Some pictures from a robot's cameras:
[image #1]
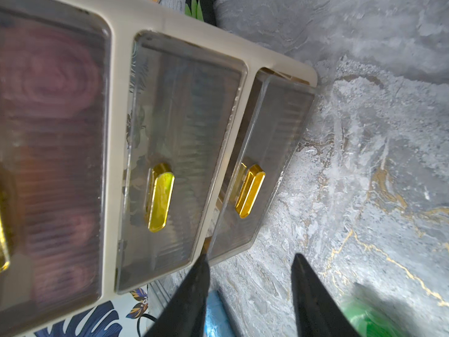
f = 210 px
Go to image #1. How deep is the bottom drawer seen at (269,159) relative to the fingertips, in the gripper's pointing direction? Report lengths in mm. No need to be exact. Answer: 100 mm.
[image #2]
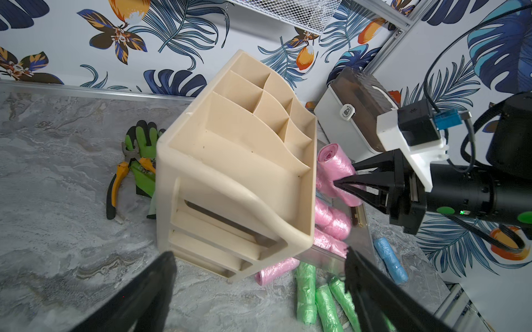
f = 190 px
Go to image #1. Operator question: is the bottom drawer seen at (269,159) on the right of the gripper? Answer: Yes.
